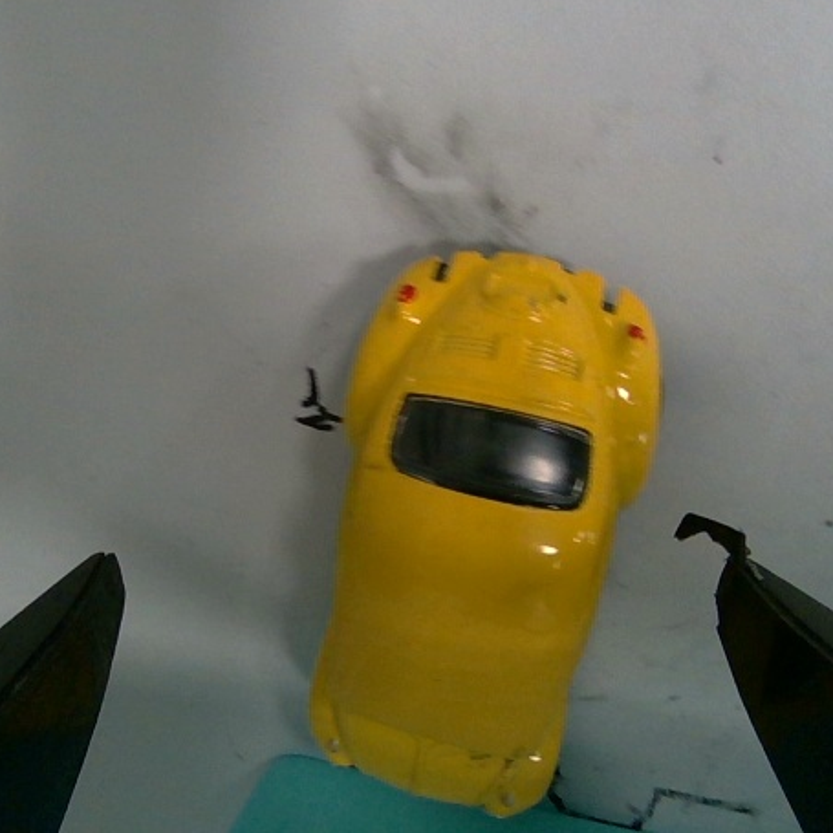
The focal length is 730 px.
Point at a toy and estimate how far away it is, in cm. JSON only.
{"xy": [504, 401], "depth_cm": 9.2}
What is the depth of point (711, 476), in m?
0.115
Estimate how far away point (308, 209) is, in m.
0.114
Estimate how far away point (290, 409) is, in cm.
12.8
